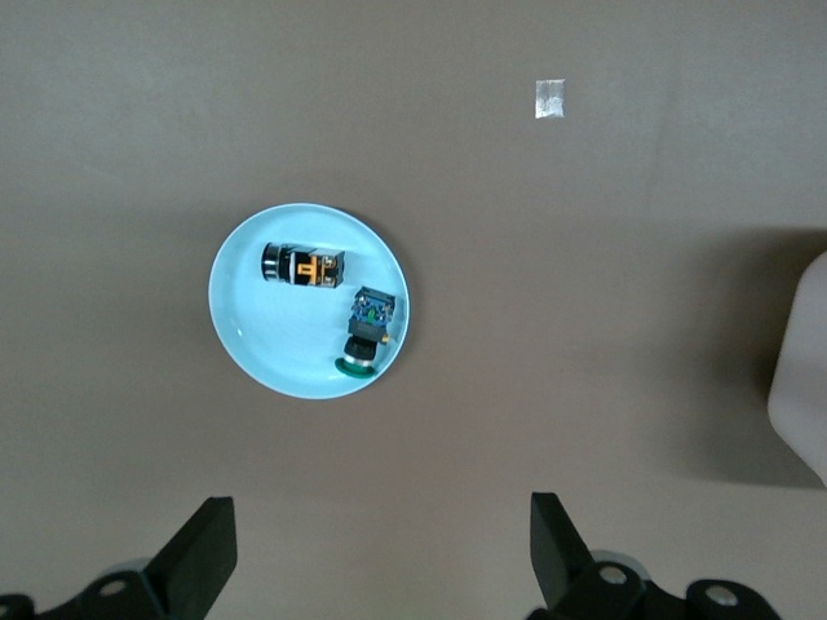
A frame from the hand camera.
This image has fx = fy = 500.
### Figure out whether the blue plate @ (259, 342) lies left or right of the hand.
left

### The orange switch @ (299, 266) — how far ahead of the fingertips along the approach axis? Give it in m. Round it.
0.27 m

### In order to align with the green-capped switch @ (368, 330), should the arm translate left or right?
left

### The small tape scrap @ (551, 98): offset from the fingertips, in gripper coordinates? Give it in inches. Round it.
right by 5 in, up by 9 in and forward by 10 in

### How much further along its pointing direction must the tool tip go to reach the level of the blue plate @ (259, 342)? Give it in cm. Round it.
32 cm

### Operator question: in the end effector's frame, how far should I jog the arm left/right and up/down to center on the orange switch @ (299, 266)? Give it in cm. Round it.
left by 9 cm and up by 8 cm

